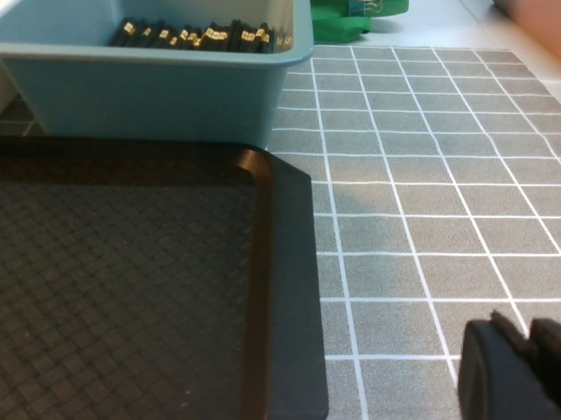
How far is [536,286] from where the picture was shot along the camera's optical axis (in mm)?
327

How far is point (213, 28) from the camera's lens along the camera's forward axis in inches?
24.05

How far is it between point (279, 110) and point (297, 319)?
0.285m

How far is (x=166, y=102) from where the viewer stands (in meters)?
0.387

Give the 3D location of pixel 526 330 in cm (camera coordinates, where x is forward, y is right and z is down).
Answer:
(9.7, 4.6, 2.3)

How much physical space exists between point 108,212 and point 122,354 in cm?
12.0

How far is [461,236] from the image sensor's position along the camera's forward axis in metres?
0.363

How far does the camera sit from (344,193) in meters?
0.399

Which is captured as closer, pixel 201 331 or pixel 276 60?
pixel 201 331

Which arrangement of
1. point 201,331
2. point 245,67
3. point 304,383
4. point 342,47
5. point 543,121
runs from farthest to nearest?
point 342,47
point 543,121
point 245,67
point 201,331
point 304,383

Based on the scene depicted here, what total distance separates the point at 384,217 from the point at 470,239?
6.1 cm

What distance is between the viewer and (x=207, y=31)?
0.604 metres

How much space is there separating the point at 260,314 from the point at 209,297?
1.33 inches

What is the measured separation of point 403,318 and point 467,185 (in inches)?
6.13

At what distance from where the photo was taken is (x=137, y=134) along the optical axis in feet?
1.371

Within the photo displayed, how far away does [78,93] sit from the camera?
1.256 ft

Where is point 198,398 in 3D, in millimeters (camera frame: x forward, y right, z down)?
(254, -39, 89)

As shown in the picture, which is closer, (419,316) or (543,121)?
(419,316)

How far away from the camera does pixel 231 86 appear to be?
0.370 metres

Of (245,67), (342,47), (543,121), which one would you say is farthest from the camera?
(342,47)

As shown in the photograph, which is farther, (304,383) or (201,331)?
(201,331)

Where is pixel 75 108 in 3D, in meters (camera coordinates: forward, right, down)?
(0.397, -0.147, -0.073)

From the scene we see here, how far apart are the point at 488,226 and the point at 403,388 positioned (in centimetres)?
15.9
